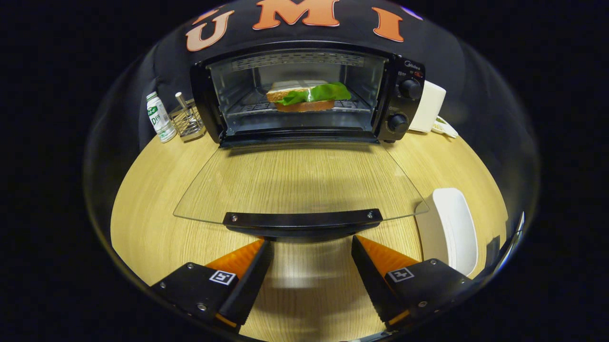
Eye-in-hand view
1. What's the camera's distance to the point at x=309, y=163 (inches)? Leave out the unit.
8.9
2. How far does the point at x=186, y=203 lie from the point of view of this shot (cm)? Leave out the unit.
16.4
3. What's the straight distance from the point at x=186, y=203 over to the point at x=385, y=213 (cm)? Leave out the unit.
26.3
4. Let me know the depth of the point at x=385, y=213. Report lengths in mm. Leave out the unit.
171
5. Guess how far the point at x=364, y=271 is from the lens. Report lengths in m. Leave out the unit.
0.093
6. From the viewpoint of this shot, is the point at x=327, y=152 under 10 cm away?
no
